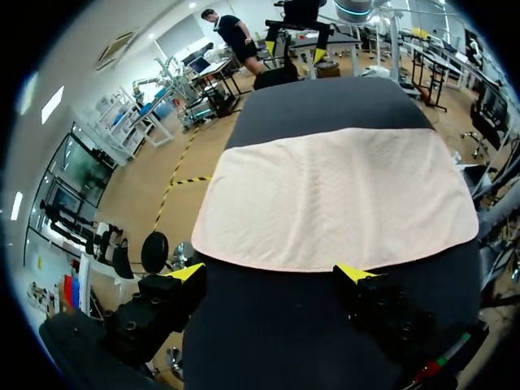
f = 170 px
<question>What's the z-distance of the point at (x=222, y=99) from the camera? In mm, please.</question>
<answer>The camera is 2027 millimetres from the point at (x=222, y=99).</answer>
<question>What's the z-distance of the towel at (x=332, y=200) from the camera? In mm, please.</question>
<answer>The camera is 316 millimetres from the towel at (x=332, y=200).</answer>
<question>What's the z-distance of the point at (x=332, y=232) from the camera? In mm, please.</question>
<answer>The camera is 288 millimetres from the point at (x=332, y=232).</answer>
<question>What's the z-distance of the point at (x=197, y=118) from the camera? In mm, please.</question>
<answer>The camera is 2119 millimetres from the point at (x=197, y=118).</answer>
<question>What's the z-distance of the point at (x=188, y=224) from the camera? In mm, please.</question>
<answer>The camera is 1347 millimetres from the point at (x=188, y=224).</answer>
